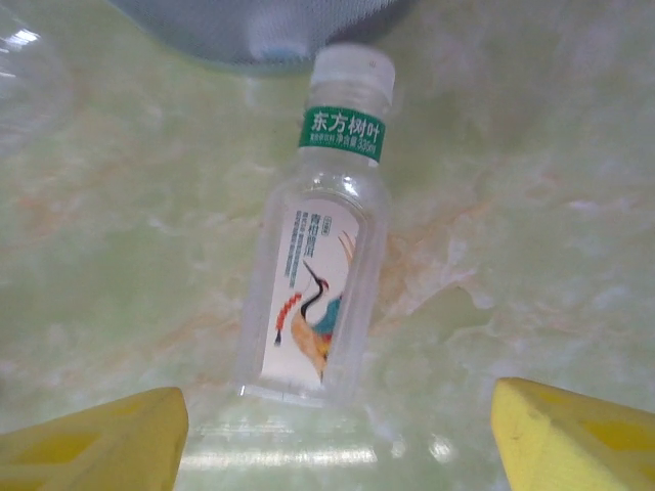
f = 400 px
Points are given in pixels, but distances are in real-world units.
Distance (pixel (265, 407), pixel (71, 160)):
182mm.
pixel (398, 255) depth value:
227mm.
camera range to pixel (123, 160):
227mm.
